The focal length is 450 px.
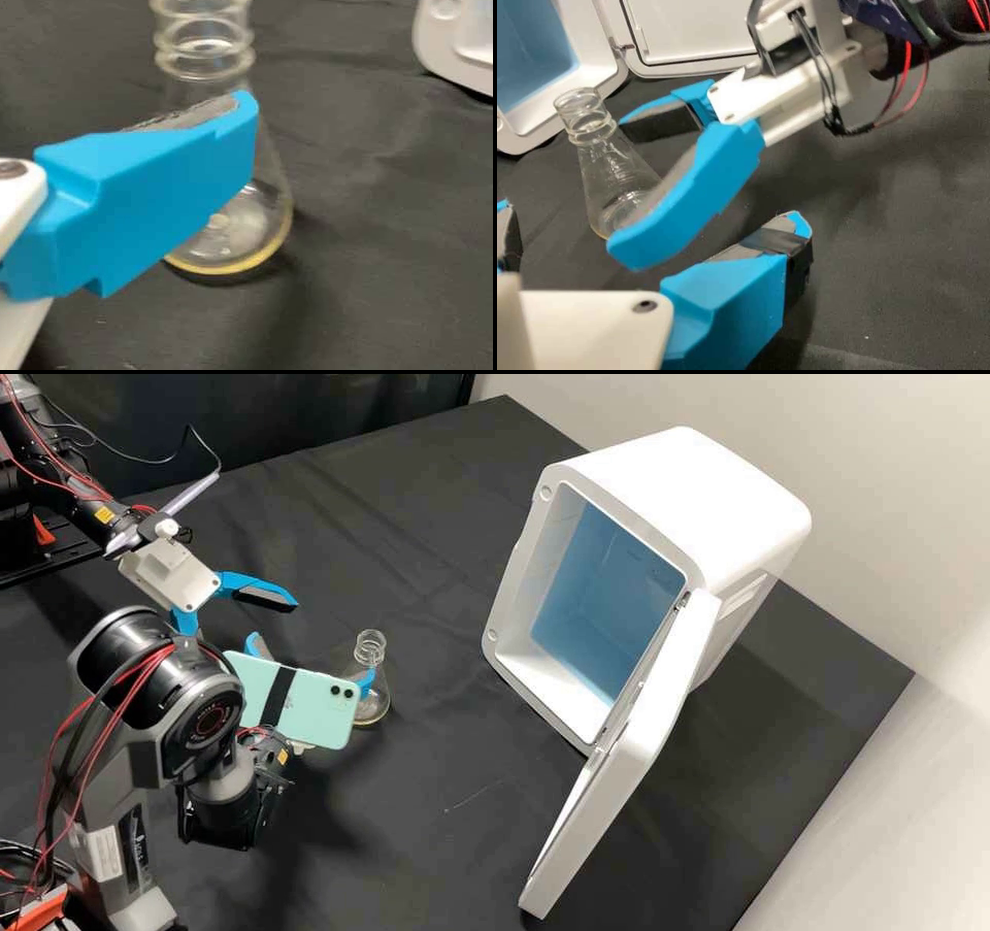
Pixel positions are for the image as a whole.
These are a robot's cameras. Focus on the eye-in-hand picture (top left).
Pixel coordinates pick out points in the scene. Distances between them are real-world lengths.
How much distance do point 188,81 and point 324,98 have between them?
200mm

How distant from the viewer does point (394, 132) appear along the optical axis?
1.007 feet

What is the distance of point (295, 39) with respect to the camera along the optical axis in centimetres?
41.3

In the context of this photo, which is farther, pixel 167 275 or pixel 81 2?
pixel 81 2

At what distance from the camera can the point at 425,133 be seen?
1.001 feet

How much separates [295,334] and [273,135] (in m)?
0.144

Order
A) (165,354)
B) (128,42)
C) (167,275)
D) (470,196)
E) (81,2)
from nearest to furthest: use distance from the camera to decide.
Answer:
1. (165,354)
2. (167,275)
3. (470,196)
4. (128,42)
5. (81,2)

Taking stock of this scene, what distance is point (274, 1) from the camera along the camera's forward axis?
1.571 ft

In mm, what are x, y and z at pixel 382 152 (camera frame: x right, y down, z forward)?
(87, -21, 293)

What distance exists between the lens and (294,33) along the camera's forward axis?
42.2 cm

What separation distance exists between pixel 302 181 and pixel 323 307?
0.084m

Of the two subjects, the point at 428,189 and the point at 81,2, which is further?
the point at 81,2

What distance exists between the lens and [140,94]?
35.0cm

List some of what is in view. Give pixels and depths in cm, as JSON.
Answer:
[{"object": "flask", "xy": [204, 53], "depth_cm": 15.4}]

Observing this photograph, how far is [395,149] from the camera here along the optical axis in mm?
295

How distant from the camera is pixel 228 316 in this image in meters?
0.211

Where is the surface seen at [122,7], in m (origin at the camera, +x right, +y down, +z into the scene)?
(-0.134, -0.191, 0.473)

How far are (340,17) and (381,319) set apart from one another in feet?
1.077
